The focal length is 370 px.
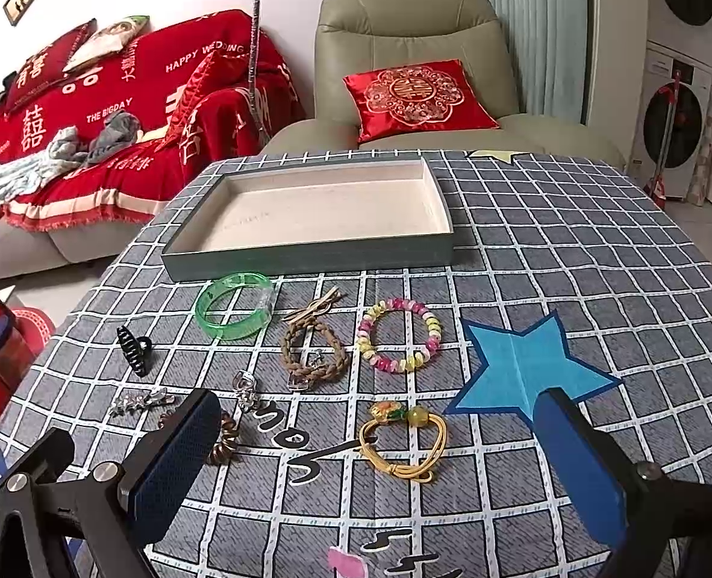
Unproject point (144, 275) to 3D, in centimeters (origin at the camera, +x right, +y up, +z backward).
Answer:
(-25.3, 1.6, -39.1)

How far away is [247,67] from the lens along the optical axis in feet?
4.089

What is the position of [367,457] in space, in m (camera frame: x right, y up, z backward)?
(0.006, -0.100, -0.204)

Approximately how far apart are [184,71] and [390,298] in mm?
1681

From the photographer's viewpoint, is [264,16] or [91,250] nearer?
[91,250]

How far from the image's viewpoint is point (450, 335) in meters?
0.278

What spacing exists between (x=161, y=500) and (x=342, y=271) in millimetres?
294

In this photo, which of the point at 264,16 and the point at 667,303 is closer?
the point at 667,303

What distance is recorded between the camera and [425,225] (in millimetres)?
402

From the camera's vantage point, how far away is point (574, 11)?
0.829 meters

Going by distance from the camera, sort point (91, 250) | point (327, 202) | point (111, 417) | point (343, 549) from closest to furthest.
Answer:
point (343, 549)
point (111, 417)
point (327, 202)
point (91, 250)

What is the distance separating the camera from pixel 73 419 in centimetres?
23.5

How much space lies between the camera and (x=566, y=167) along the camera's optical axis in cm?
53.2

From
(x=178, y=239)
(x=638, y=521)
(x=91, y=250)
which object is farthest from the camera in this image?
(x=91, y=250)

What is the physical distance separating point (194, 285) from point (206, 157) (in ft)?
2.673

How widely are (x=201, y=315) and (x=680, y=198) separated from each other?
2.488m

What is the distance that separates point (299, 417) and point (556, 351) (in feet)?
0.639

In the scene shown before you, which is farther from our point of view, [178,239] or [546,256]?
[178,239]

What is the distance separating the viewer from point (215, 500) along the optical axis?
18.8cm

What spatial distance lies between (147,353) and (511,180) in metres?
0.504

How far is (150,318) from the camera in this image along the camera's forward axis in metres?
0.324

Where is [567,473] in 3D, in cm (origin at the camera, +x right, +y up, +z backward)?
(5.4, -4.8, -7.5)

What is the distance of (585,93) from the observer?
1028 mm
